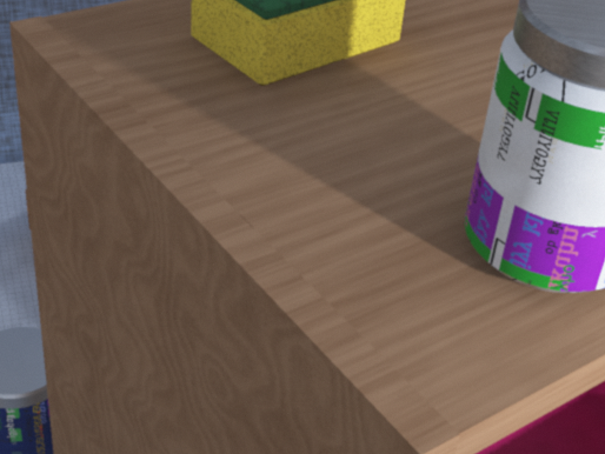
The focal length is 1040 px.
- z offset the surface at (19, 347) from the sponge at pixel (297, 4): 36.1 cm
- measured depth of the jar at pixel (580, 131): 34.0 cm
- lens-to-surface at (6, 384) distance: 80.6 cm
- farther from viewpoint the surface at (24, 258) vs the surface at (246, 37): the surface at (24, 258)
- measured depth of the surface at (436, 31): 55.3 cm
